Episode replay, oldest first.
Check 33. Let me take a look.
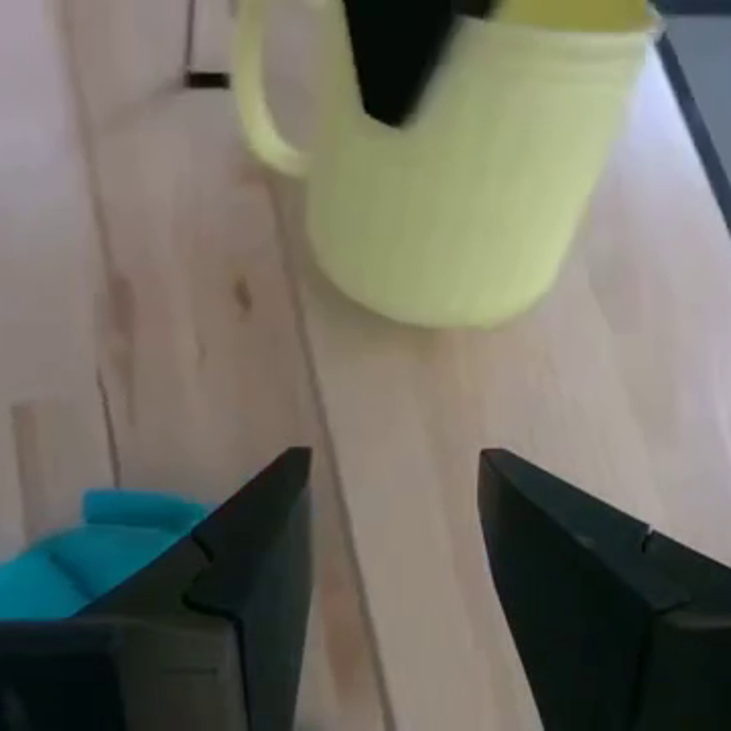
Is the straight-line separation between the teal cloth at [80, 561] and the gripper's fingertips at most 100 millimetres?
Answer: No
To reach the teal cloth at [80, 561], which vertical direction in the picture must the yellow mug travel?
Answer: Down
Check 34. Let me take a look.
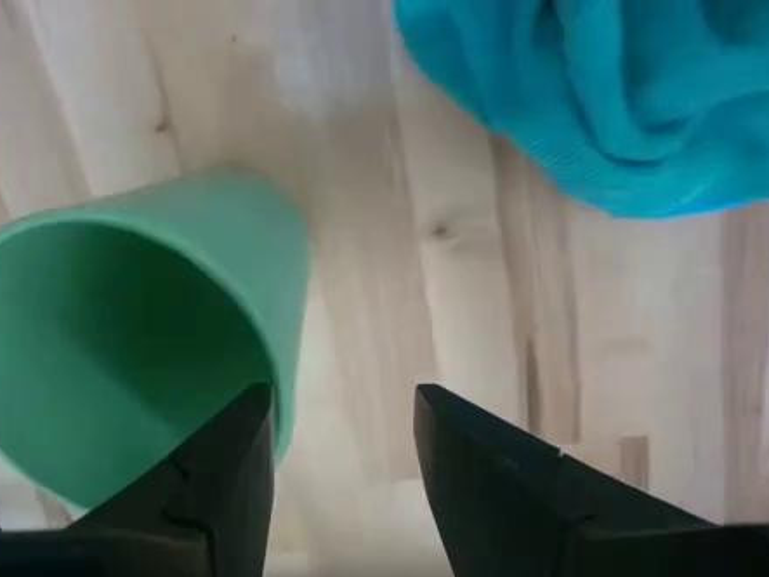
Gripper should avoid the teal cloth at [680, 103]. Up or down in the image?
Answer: Down
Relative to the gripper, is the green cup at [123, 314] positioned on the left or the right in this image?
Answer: Left
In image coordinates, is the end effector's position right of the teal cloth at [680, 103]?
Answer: No
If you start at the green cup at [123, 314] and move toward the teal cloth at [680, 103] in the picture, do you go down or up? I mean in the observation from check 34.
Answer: Up
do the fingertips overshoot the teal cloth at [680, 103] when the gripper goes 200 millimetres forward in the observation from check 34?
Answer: Yes
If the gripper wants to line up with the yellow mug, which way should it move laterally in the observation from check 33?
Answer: Right
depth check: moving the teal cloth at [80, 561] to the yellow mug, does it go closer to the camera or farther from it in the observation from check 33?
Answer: Closer
